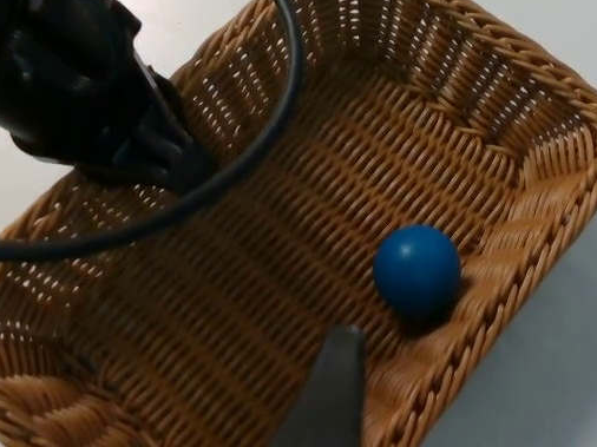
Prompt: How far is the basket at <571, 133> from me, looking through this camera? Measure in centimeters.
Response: roughly 36.2 centimeters

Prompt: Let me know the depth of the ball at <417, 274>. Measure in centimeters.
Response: roughly 33.9 centimeters

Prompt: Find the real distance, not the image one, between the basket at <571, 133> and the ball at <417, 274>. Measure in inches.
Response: roughly 4.2 inches

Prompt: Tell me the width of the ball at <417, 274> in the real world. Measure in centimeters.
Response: roughly 4.3 centimeters

